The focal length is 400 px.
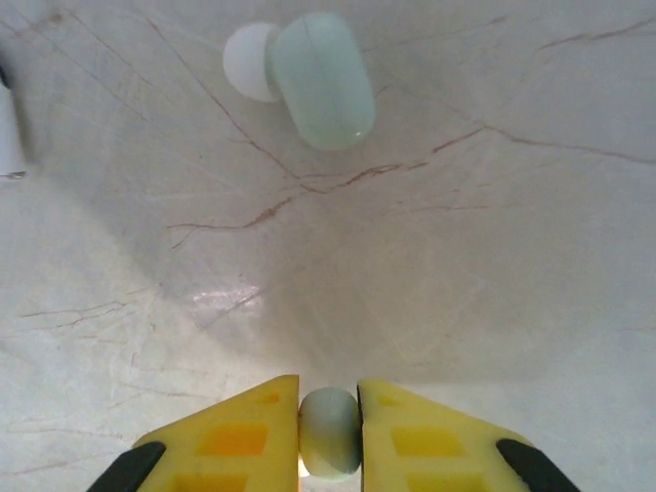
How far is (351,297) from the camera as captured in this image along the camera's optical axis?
92mm

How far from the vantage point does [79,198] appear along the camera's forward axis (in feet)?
0.296

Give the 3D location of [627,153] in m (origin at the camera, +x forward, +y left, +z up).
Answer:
(0.073, -0.056, 0.017)

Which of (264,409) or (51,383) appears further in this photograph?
(51,383)

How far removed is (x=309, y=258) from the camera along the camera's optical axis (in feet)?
0.293

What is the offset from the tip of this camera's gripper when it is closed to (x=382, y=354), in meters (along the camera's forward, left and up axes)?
(0.004, -0.013, 0.009)

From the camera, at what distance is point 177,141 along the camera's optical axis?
0.082 meters

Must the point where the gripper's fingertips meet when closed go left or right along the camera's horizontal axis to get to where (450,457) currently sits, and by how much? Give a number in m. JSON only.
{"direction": "right", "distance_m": 0.017}

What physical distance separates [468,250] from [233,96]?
57 millimetres

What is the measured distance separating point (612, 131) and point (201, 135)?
0.077m

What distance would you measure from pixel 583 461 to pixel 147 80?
13.6 cm

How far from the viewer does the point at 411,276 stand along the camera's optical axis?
0.288 feet

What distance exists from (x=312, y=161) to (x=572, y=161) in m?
0.049

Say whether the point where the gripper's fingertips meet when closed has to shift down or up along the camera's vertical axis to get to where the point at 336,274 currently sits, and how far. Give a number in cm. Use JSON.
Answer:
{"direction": "up", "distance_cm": 2.9}

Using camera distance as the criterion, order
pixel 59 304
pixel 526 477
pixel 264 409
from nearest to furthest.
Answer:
pixel 526 477 < pixel 264 409 < pixel 59 304

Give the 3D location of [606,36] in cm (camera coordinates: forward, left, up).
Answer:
(6.6, -4.7, 3.5)

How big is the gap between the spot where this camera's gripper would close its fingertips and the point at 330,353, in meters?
0.011

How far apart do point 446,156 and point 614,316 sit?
0.168 ft

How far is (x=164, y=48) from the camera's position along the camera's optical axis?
7.5 cm

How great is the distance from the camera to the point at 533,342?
9.1cm

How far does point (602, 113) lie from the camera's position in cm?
7.1

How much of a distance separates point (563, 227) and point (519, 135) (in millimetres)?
21

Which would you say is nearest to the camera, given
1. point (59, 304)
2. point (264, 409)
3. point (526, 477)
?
point (526, 477)

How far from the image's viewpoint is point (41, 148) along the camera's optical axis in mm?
86

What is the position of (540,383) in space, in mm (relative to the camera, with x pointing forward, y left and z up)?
(95, -52, -32)

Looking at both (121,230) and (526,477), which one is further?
(121,230)

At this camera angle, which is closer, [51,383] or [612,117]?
[612,117]
